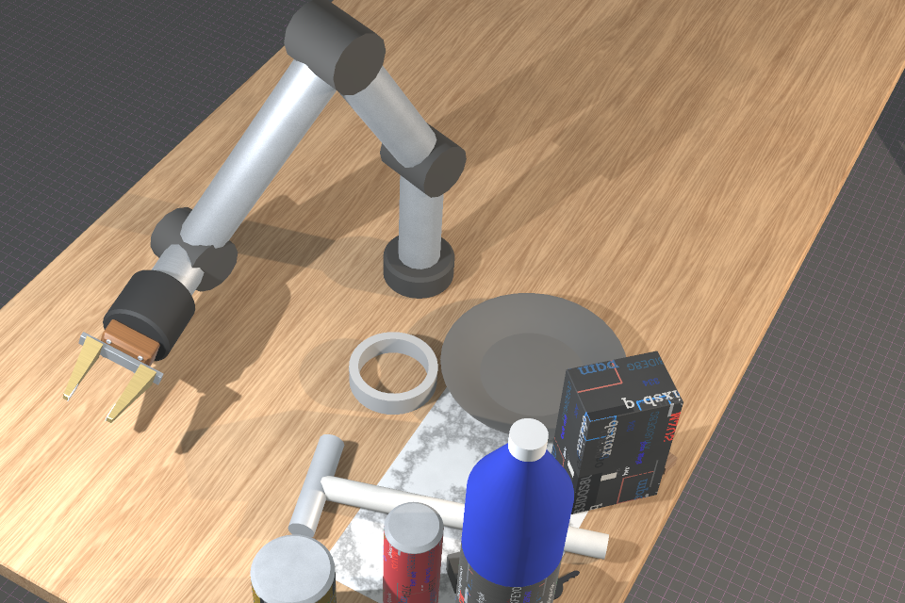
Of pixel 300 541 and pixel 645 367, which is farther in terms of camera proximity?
pixel 645 367

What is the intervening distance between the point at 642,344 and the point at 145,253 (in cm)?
58.6

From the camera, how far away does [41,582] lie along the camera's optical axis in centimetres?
125.9

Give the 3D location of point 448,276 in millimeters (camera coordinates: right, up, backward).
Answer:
(-5, 29, -1517)

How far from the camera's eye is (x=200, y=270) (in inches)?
53.83

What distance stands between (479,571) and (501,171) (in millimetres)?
691

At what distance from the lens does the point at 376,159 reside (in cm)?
167.9

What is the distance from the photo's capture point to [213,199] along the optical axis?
1.32 meters

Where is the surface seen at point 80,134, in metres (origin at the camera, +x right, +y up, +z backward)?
(-0.809, 0.364, -2.878)

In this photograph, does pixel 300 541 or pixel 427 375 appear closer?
pixel 300 541

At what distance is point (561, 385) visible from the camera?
4.733 ft

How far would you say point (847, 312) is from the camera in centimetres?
263.2

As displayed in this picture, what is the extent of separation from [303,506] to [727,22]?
101.7cm

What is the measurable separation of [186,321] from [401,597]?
355 mm

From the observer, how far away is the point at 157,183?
163.1 centimetres

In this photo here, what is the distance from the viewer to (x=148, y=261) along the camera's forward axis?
5.063 ft
